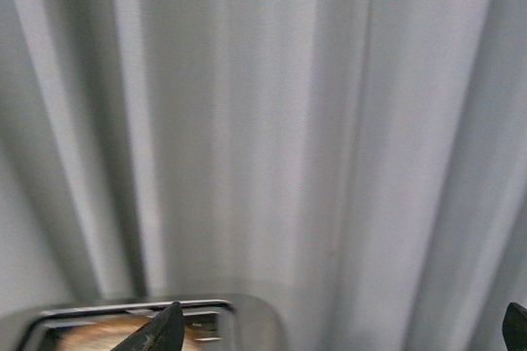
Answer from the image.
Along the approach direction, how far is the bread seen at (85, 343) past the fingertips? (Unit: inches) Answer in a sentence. Moving straight along its axis, the tool tip reaches the level of the bread seen at (85, 343) after 6.0 in.
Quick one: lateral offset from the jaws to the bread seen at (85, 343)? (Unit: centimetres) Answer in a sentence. With respect to the gripper tips, the lateral displacement of the bread seen at (85, 343) is 19.1 cm to the left.
